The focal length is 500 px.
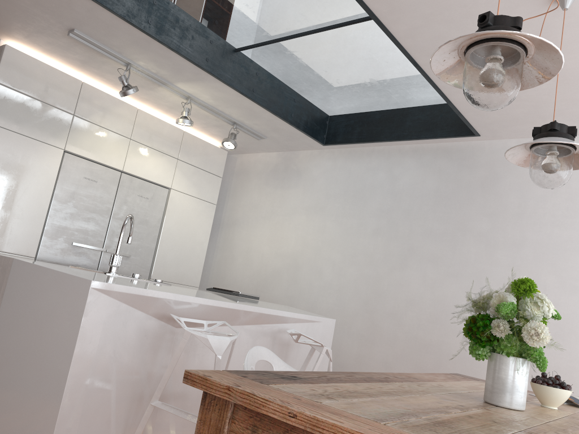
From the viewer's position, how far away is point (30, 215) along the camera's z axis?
3979 mm

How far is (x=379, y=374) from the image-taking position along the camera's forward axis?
75.6 inches

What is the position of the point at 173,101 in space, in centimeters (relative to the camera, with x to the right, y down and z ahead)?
(-105, -105, 453)

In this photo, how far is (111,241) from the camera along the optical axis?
14.9 feet

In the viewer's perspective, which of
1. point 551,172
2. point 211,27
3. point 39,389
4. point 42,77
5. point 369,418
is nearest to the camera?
point 369,418

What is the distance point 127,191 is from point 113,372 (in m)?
2.46

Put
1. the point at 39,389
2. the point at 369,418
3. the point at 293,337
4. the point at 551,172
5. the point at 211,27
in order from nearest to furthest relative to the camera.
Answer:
the point at 369,418 < the point at 551,172 < the point at 39,389 < the point at 293,337 < the point at 211,27

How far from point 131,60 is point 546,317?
337 cm

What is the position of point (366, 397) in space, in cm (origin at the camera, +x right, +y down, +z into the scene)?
(21, 48, 133)

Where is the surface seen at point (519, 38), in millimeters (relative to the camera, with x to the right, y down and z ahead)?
(649, -505, 1415)

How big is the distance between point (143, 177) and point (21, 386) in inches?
106

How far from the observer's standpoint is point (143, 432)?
8.91 feet

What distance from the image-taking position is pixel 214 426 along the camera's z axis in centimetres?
119

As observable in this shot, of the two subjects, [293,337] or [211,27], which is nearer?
[293,337]

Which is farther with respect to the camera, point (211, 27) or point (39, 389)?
point (211, 27)

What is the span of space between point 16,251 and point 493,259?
368 centimetres

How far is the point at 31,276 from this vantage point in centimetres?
248

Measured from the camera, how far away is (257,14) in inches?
135

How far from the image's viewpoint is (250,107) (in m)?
4.33

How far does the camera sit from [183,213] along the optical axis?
516cm

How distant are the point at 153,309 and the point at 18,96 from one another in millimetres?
2308

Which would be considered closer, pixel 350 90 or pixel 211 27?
pixel 211 27

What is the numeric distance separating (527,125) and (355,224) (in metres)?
1.67
